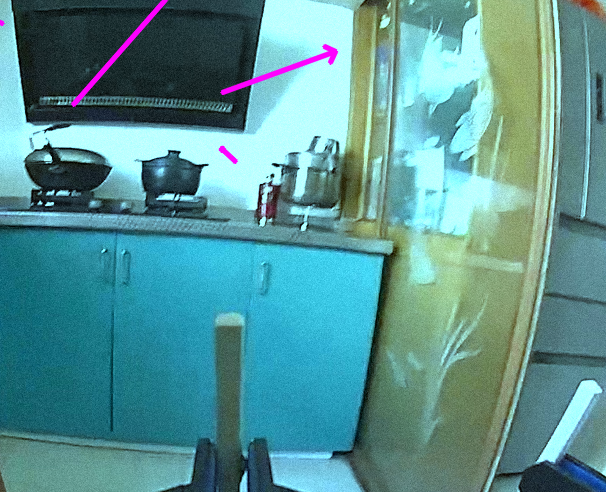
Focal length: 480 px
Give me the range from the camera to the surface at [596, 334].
1.60 meters
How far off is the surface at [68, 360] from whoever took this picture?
1.36 meters
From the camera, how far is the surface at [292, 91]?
1.98 meters
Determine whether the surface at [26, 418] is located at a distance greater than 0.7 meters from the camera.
yes
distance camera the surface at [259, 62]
1.95 meters
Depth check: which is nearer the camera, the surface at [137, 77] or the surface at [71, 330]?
the surface at [71, 330]
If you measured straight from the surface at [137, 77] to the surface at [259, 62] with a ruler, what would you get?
0.53 meters
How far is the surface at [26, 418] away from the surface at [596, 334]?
2.10 meters
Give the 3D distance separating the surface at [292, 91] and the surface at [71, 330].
1.30 meters
